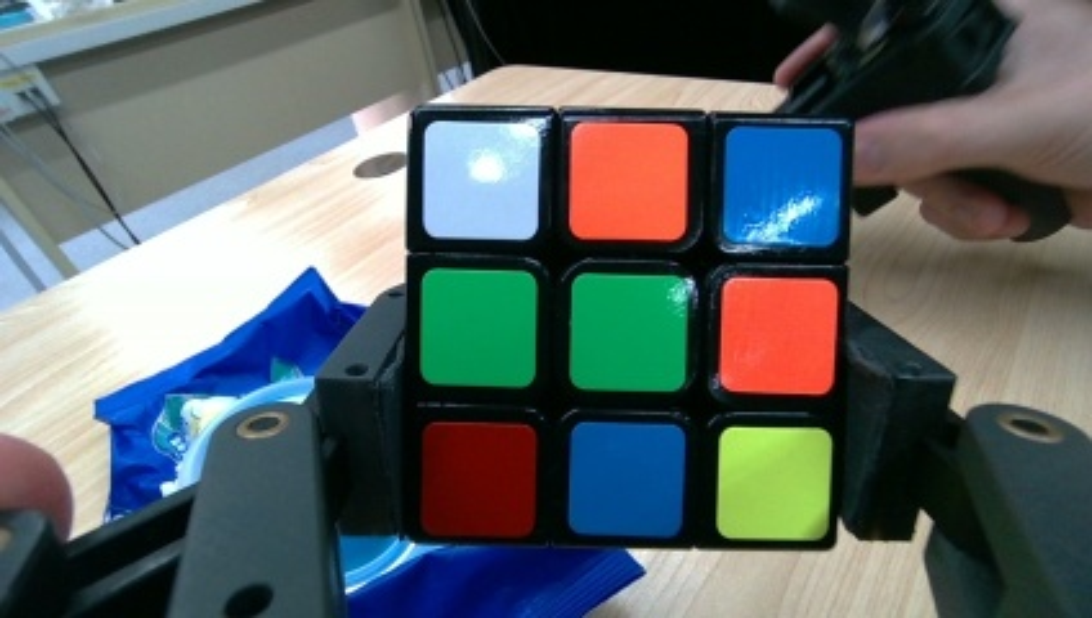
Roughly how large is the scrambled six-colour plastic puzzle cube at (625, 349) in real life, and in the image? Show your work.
Real size: about 6.2 cm
Opposite edges: (621, 543), (631, 108)
Size in the image = sqrt((631 - 621)^2 + (543 - 108)^2) = 435 px
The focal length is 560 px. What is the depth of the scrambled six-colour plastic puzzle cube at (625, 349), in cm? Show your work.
Distance = focal length * real size / size in the image = 560 * 6.2 / 435 = 8.0 cm
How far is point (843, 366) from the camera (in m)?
0.078
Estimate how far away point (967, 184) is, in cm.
21.1
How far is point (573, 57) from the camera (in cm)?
124.1
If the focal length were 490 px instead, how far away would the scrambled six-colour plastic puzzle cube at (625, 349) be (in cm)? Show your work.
Distance = focal length * real size / size in the image = 490 * 6.2 / 435 = 7.0 cm
